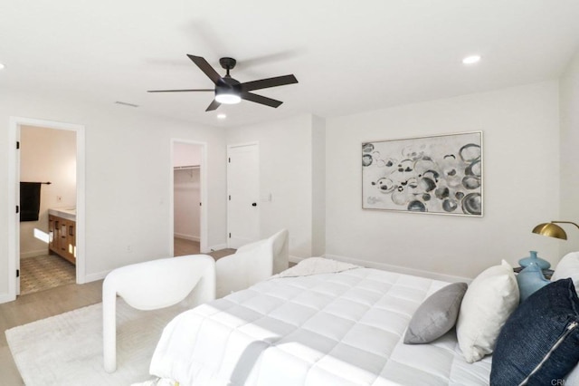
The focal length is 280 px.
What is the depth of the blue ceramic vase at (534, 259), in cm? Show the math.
Endpoints: (518, 261), (550, 264)
Actual size ≈ 26.8 cm
Apparent size = √((550 − 518)² + (264 − 261)²) = 32 px
Depth = focal length × actual size ÷ apparent size = 280 × 26.8 ÷ 32 = 234.5 cm
